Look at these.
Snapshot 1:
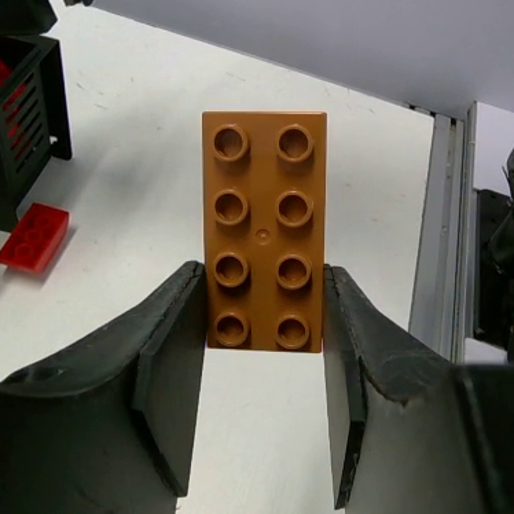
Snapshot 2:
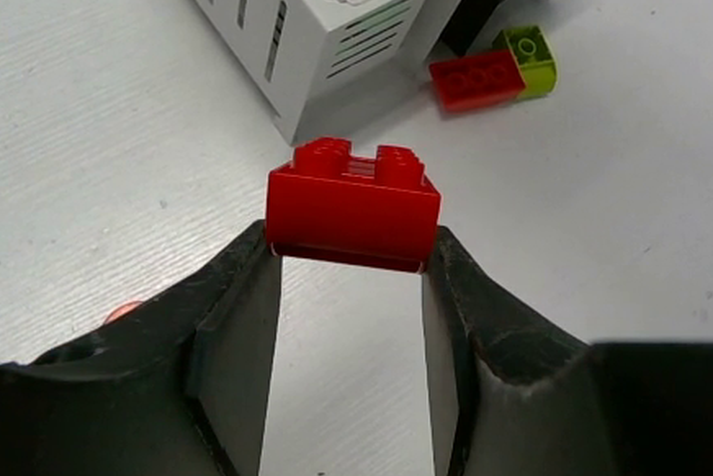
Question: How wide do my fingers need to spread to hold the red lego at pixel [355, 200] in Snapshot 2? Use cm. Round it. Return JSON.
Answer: {"result_cm": 3}

